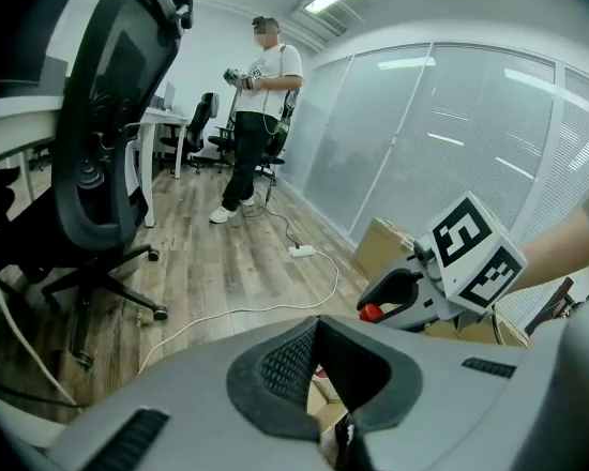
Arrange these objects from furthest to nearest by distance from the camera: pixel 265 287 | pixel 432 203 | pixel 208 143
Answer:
pixel 208 143 > pixel 432 203 > pixel 265 287

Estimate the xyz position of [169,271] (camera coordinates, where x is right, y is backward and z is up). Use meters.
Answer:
(-0.673, -0.762, -0.185)

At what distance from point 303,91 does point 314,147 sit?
1478 millimetres

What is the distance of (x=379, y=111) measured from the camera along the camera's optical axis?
4.373ft

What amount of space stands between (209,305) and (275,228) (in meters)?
0.939

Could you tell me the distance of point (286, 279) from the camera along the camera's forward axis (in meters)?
0.992

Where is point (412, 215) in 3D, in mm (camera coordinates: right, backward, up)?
(993, -1154, 177)

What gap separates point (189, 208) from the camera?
1341 millimetres

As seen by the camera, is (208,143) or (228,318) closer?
(228,318)

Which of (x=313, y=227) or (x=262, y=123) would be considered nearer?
(x=262, y=123)

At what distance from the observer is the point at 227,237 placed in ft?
3.850

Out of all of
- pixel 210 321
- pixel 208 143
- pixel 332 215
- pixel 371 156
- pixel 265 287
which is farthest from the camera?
pixel 208 143

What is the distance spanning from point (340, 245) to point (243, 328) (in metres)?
1.228

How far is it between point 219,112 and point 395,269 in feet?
11.540

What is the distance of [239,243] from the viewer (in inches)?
45.50

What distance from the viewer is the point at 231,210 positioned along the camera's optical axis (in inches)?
54.79

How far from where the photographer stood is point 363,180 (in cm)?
157.5

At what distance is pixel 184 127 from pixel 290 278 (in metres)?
2.029

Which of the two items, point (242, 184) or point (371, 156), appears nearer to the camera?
point (242, 184)

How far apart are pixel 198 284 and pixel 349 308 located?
878 mm

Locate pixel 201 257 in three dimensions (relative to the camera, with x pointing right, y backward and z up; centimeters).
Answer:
(-56.4, -92.6, -12.9)

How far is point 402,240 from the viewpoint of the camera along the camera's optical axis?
3.219 feet

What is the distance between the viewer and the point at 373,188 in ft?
4.854
